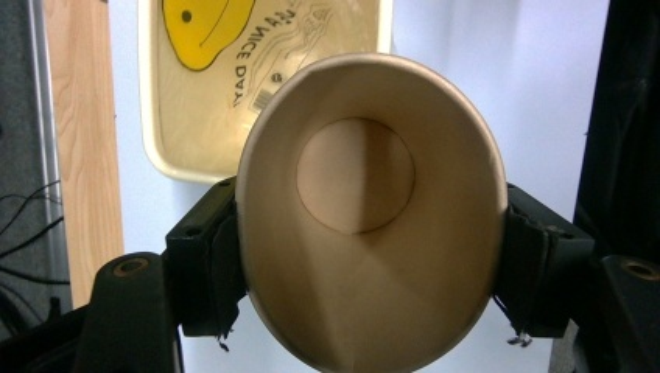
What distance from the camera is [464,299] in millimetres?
85

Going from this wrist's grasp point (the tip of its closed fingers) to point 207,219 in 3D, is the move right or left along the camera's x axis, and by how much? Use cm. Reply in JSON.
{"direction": "left", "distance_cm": 3.6}

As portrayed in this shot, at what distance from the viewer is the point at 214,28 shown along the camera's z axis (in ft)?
0.864

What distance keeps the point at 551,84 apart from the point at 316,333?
34.9cm

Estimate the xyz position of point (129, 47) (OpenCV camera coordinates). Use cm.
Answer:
(-22.0, -15.4, 36.8)

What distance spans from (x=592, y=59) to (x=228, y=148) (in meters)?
0.353

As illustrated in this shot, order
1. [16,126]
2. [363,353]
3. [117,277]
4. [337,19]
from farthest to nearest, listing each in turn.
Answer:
[16,126], [337,19], [363,353], [117,277]

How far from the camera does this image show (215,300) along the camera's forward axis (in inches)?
2.81

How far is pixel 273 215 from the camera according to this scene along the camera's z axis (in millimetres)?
101

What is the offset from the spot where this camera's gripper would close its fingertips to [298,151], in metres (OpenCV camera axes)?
(-0.023, -0.022, 0.024)

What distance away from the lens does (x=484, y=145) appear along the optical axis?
0.077 metres

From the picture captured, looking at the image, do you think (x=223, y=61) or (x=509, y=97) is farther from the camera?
(x=509, y=97)

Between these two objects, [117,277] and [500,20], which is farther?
[500,20]

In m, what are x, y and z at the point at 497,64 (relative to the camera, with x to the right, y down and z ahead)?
(0.163, -0.119, 0.327)

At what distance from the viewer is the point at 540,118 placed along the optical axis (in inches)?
13.02

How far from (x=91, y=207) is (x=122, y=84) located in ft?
0.519

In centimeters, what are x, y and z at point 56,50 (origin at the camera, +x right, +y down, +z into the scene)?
(-32.6, -16.3, 39.9)

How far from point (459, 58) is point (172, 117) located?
0.881 ft

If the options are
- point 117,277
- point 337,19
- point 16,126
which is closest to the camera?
point 117,277

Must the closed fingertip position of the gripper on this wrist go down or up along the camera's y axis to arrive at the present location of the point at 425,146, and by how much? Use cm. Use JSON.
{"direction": "up", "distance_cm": 2.1}

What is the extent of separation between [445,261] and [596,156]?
32.6 centimetres

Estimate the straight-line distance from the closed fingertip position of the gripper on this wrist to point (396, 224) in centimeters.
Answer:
4.0

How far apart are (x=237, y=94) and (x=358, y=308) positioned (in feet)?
0.865

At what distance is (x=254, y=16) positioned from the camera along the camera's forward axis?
0.273 metres

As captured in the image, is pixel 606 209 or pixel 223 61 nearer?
pixel 223 61

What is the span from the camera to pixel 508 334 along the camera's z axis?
373 millimetres

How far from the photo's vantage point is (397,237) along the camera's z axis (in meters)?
0.138
